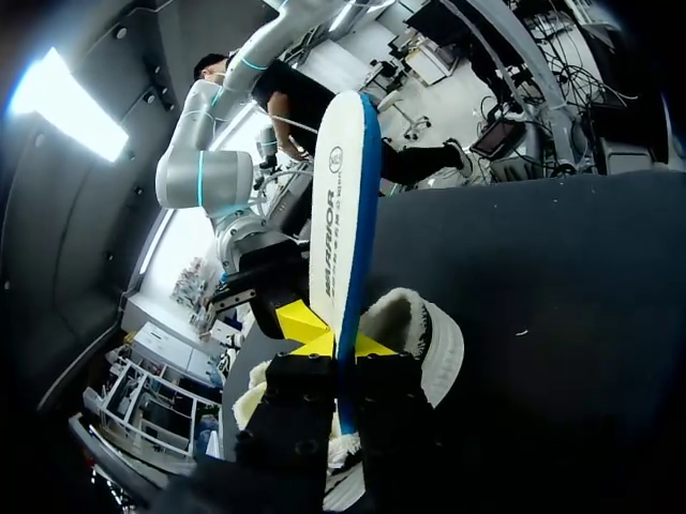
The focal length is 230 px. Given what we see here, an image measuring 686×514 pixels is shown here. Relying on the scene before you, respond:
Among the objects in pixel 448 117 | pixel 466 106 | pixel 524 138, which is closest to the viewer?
pixel 524 138

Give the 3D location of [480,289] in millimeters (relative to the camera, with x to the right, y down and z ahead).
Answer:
(102, 28, 147)

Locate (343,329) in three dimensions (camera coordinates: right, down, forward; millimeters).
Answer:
(-1, 33, 92)

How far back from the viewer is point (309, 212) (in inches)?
51.03

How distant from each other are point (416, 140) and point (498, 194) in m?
2.492

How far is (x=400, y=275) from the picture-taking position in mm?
232

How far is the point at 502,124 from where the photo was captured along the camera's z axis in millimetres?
726

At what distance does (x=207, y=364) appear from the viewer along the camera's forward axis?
10.247 ft

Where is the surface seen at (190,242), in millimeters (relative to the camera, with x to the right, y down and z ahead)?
(-3205, -194, 3908)

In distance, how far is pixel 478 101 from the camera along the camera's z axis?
63.48 inches

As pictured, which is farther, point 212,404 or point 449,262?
point 212,404

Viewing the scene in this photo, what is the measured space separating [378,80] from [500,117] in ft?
17.126

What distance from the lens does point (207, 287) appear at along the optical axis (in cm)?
418.9

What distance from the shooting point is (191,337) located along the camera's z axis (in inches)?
135.81

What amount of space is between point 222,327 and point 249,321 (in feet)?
7.942

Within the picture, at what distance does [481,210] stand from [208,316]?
192.68 inches

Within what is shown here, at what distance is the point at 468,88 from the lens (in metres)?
1.883

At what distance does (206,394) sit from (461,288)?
395.2cm

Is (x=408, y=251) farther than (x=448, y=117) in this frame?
No

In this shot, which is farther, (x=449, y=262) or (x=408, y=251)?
(x=408, y=251)

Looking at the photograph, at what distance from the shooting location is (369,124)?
7.3 centimetres

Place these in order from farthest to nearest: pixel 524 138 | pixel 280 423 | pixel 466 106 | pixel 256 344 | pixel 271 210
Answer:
pixel 466 106
pixel 271 210
pixel 524 138
pixel 256 344
pixel 280 423

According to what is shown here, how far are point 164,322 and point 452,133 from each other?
5.491 meters
